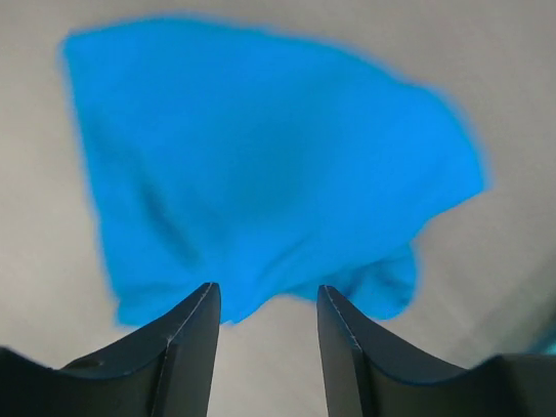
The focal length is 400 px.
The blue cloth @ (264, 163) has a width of 184 millimetres.
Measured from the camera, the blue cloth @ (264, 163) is 276 millimetres away.
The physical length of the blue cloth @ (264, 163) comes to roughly 286 millimetres.
